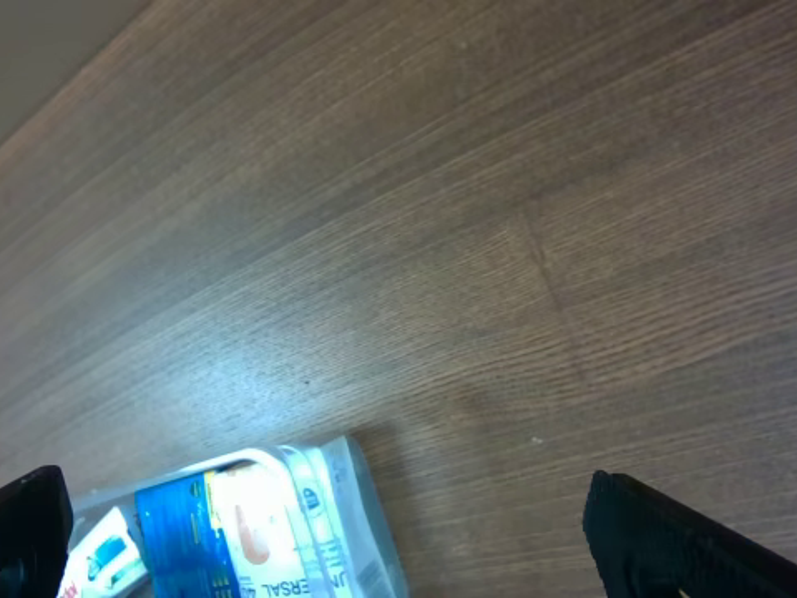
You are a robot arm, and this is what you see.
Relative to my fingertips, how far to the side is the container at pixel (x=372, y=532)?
Right by 0.016 meters.
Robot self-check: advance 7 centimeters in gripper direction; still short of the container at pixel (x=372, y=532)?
Yes.
